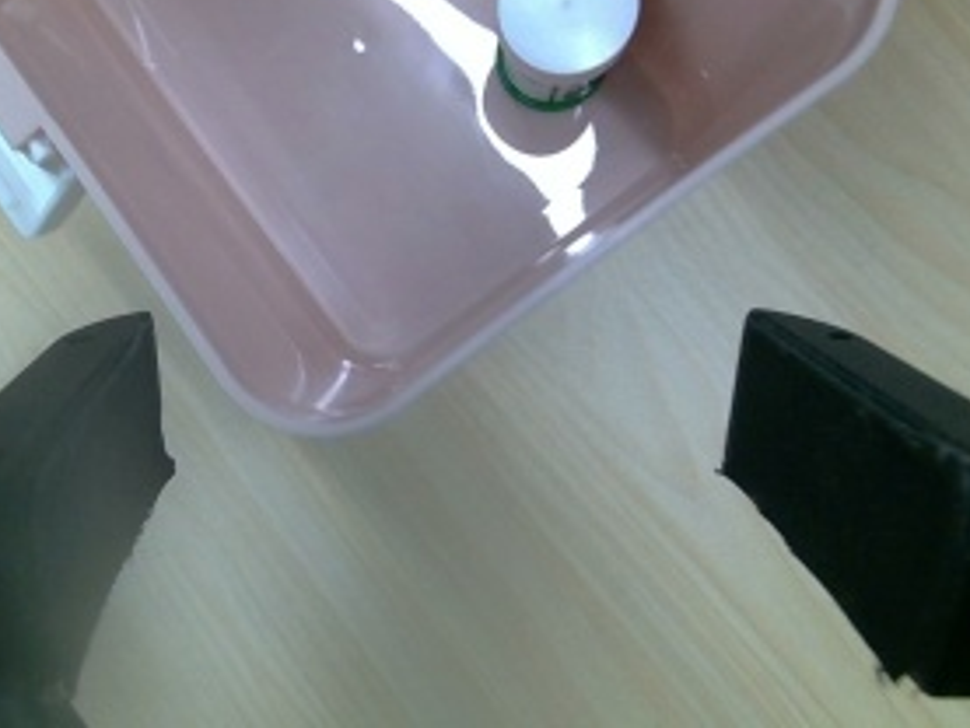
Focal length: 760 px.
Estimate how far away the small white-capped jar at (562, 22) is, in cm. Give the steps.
True size ≈ 3.9 cm
Edges: (499, 22), (635, 22)
Size in the image = 635 − 499 = 136 px
Distance = focal length × true size / size in the image = 760 × 3.9 / 136 = 21.8 cm
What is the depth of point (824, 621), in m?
0.268
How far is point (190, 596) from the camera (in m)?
0.293
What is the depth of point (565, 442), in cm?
27.8
